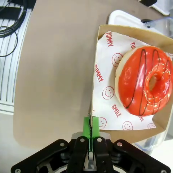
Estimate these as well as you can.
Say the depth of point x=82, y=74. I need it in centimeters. 42.5 cm
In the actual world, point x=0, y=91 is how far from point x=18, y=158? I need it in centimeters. 112.7 cm
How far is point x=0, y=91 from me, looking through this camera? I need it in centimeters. 48.2 cm
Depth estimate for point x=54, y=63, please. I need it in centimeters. 39.5 cm
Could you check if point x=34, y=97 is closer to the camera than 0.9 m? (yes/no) yes
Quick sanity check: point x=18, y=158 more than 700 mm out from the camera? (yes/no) yes
